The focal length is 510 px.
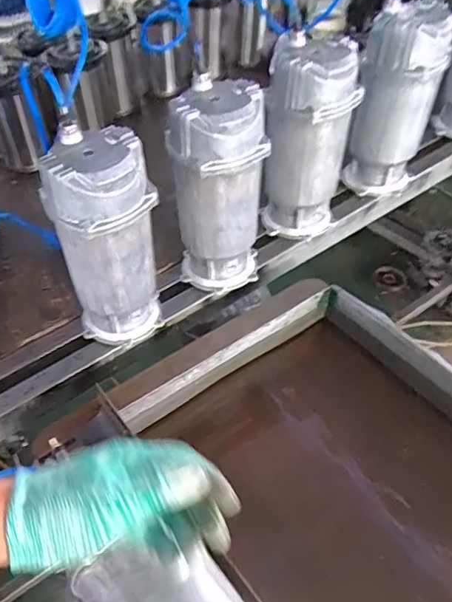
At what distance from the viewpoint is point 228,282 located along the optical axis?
873 millimetres

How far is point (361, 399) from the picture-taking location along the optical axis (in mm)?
885

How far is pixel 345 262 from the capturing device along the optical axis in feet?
6.897

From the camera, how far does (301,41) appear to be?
2.733 ft

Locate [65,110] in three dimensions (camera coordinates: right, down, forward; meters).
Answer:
(-0.197, -0.230, 0.620)

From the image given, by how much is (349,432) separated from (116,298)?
1.528 ft

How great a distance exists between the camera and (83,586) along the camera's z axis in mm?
447

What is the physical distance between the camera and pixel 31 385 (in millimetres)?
726

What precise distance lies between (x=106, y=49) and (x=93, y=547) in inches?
43.79

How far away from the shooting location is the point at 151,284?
2.477ft

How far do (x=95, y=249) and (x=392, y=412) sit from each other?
546mm

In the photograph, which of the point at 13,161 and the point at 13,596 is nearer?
the point at 13,596

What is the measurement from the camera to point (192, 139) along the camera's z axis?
69.3 cm

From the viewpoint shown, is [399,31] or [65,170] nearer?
[65,170]

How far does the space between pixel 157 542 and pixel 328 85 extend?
2.212ft

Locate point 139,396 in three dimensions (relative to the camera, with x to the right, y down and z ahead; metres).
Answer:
(-0.128, 0.141, 0.727)

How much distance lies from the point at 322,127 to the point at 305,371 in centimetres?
40.4

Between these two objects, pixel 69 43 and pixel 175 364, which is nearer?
pixel 175 364

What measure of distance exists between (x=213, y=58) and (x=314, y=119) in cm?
81.4

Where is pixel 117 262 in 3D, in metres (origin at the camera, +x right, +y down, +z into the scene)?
(-0.147, -0.050, 0.672)

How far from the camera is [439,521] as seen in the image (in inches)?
31.40

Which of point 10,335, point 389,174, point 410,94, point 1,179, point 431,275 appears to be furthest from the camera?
point 431,275

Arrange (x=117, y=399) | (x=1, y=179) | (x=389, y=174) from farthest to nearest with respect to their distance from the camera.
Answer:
(x=1, y=179), (x=389, y=174), (x=117, y=399)
